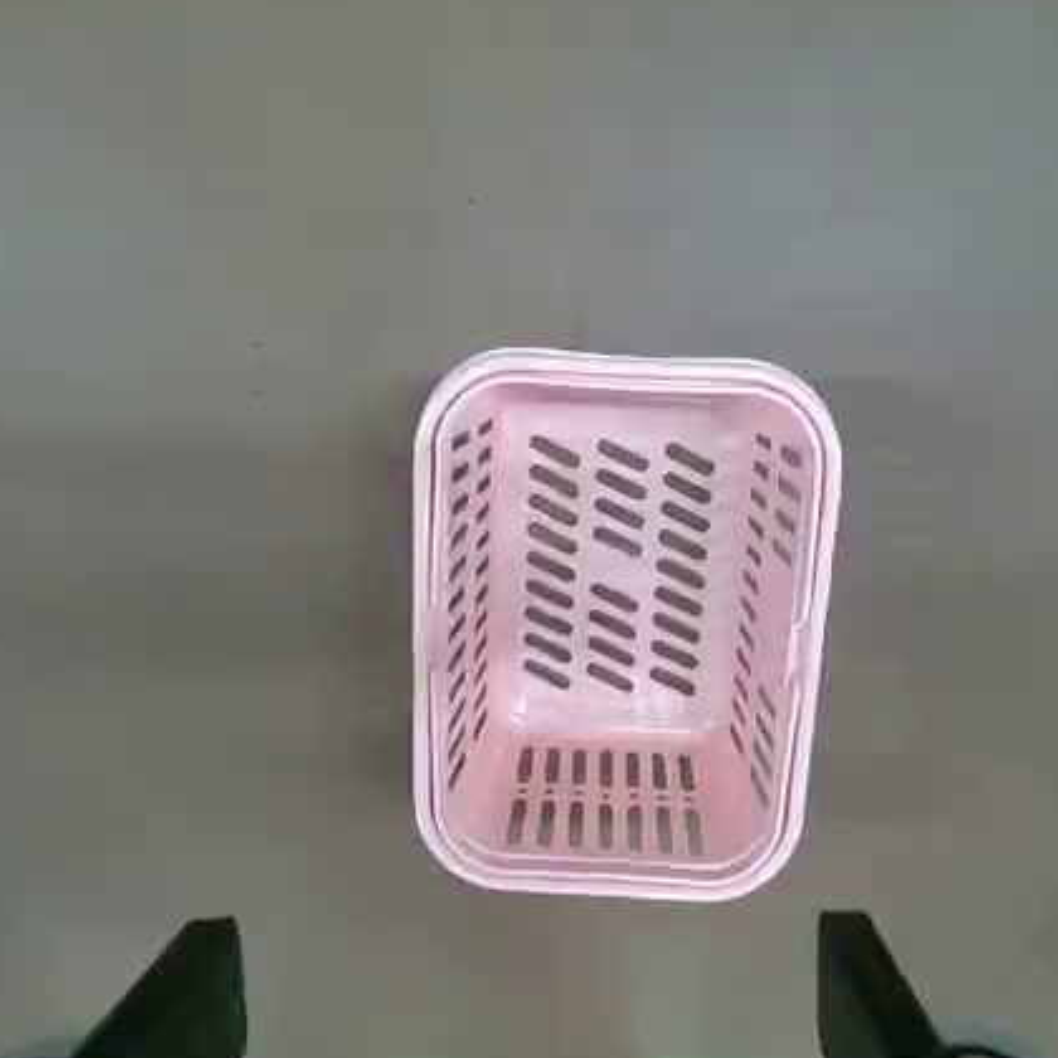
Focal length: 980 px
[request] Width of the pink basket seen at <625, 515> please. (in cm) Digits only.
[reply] 19.7
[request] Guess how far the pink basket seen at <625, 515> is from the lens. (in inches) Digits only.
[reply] 24.2
